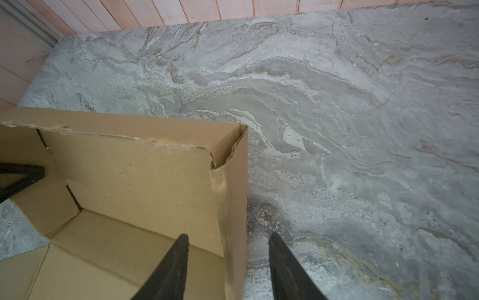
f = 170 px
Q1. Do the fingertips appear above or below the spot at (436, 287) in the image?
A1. The fingertips appear above the spot at (436, 287) in the image.

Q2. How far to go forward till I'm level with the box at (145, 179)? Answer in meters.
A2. Estimated 0.088 m.

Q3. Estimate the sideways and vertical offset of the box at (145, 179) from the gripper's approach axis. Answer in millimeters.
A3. It's 88 mm left and 25 mm down.

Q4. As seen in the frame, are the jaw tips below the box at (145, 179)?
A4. Yes.

